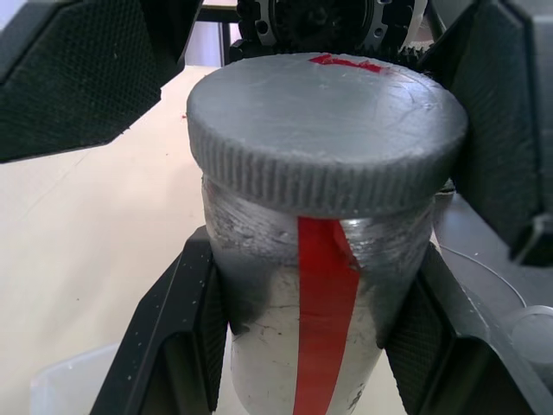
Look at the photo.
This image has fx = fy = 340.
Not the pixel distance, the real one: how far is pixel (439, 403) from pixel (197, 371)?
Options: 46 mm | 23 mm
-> 46 mm
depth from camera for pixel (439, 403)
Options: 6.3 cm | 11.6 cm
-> 6.3 cm
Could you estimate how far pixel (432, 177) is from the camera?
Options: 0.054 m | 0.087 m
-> 0.054 m
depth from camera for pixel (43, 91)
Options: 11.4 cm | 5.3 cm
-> 5.3 cm
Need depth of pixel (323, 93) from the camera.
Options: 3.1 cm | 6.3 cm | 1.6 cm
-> 6.3 cm
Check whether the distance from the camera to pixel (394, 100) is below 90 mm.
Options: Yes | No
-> Yes
